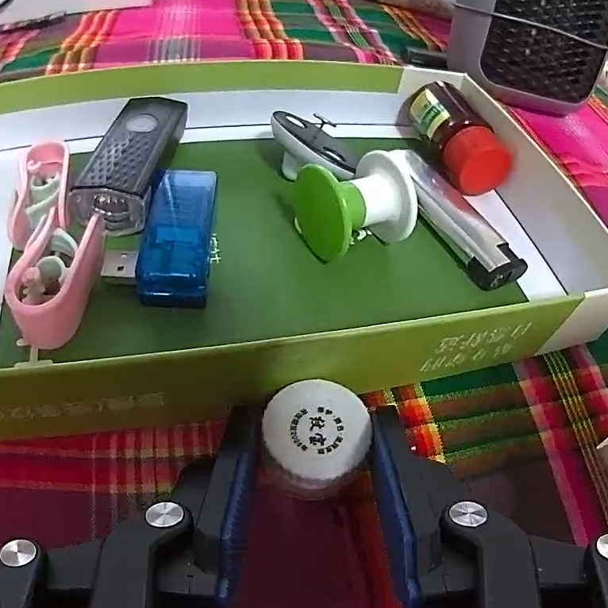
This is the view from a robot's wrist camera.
Does the pink clip fall inside the left half of the frame? yes
Rotating the picture 90 degrees counterclockwise, which would sit farther right, the white printed cap near 317,431 or the pink clip? the white printed cap
Compared with the pink clip, does the grey fan heater need the focus ring turned more toward minimum focus? no
Turn the image a quarter turn anticlockwise: which of the grey fan heater or the white printed cap near 317,431 is then nearer the right-hand edge? the white printed cap
Is the grey fan heater the wrong answer to 'which is more to the right in this image, the grey fan heater or the white printed cap near 317,431?' no
Which way should the gripper drift, left or right, to steer clear of the grey fan heater? left
